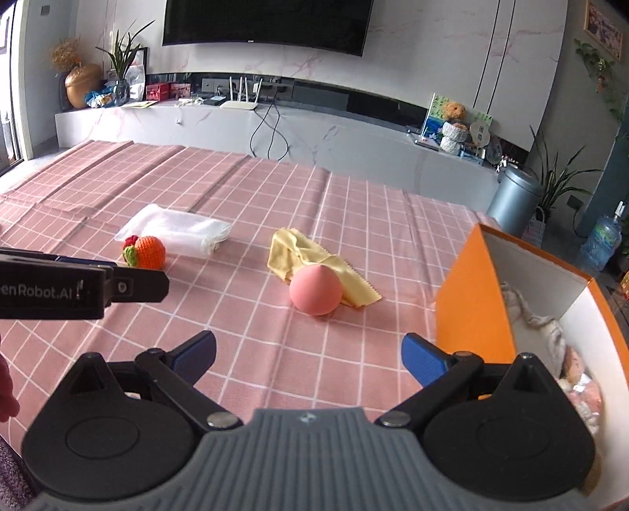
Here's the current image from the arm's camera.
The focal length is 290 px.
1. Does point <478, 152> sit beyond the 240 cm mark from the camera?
No.
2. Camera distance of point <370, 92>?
56.4 in.
